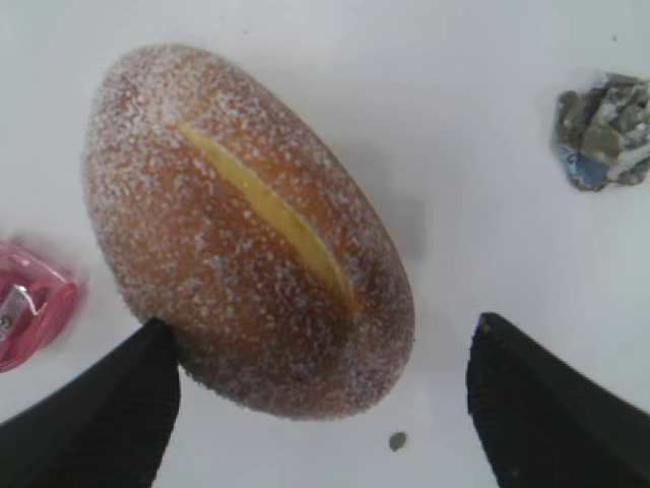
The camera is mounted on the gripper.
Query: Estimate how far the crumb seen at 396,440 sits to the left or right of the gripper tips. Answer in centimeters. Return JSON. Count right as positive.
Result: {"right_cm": 2.7}
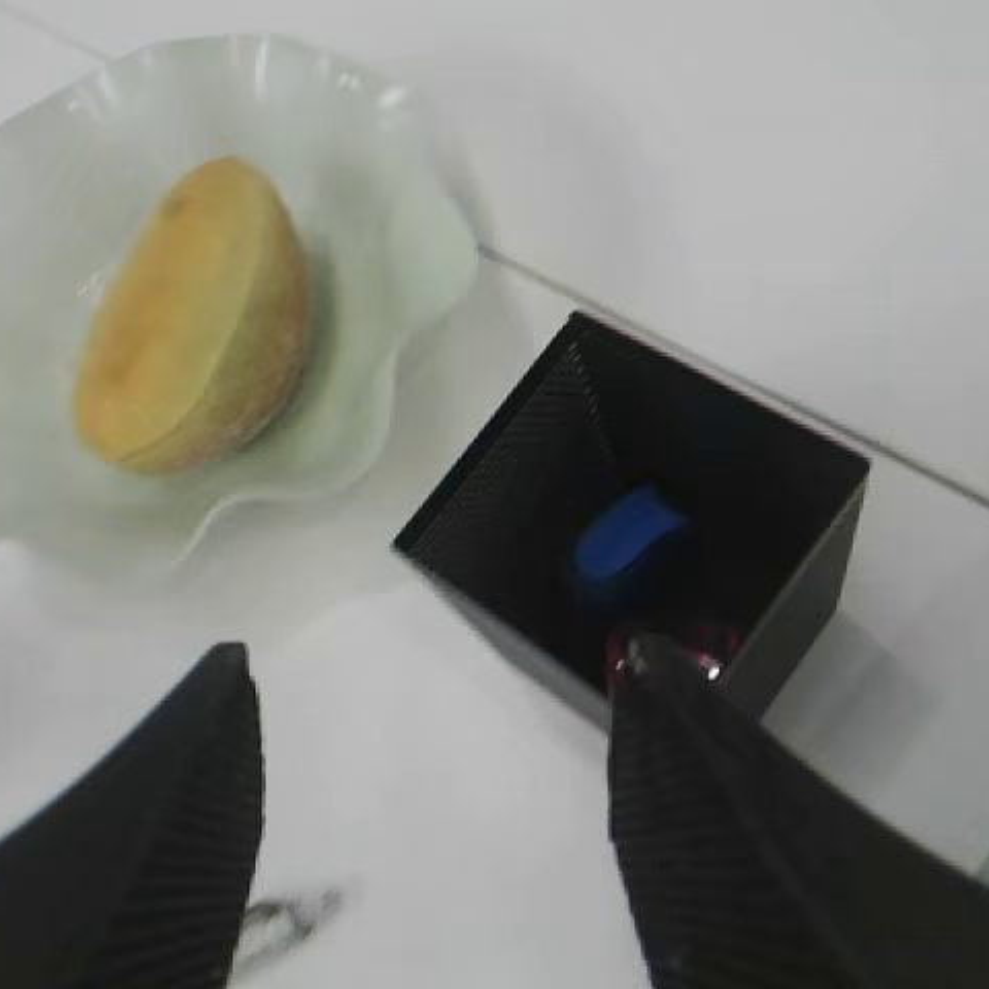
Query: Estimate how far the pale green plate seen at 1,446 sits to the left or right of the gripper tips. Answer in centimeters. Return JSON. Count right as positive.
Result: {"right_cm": -15.1}
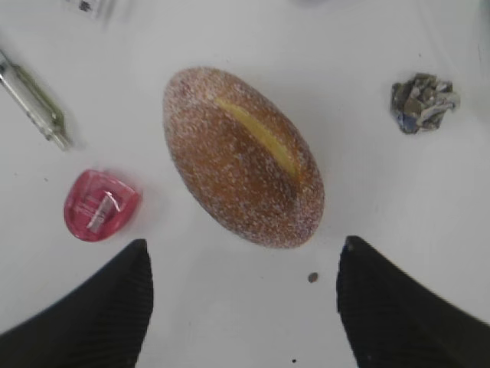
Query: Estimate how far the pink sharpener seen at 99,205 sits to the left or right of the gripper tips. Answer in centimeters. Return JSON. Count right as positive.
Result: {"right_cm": -8.3}
